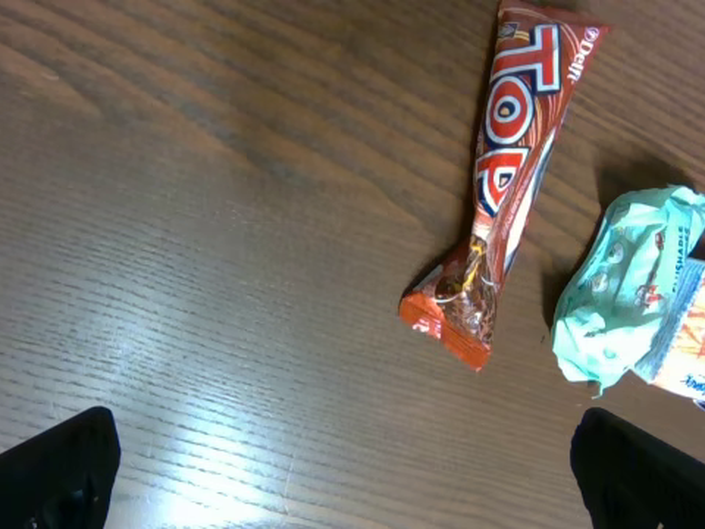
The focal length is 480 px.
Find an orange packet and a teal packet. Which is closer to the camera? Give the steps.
Orange packet: at (548, 38), depth ~ 21.5 cm
Teal packet: at (613, 307), depth ~ 24.1 cm
Compare the depths: 21.5 < 24.1
Closer: orange packet
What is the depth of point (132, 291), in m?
0.233
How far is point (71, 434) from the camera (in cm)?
8.1
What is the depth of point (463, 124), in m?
0.245
